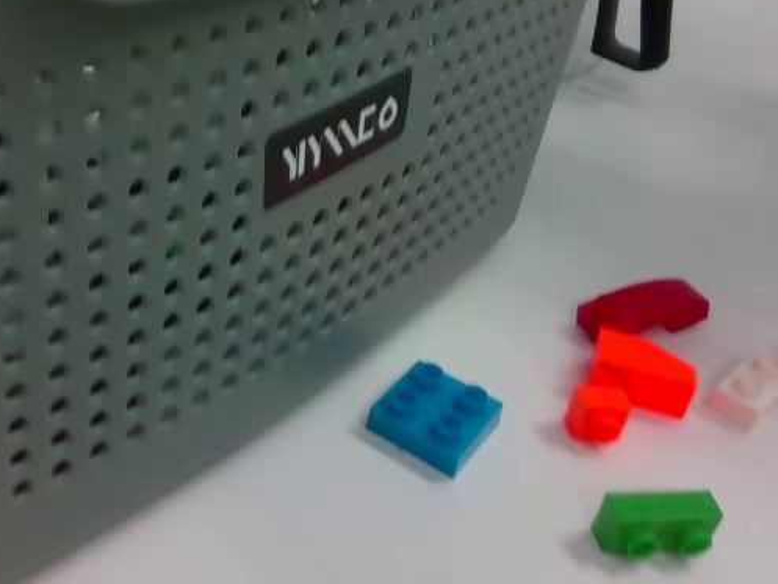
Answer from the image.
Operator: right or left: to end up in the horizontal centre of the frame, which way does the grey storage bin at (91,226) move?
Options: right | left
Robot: right
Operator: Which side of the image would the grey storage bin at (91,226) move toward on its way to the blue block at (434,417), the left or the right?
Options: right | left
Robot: right
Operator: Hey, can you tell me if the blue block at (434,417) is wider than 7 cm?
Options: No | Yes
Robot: No
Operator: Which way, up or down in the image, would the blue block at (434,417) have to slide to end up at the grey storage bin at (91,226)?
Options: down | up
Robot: up
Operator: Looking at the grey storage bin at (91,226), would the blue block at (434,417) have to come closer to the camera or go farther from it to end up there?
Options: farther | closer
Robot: closer
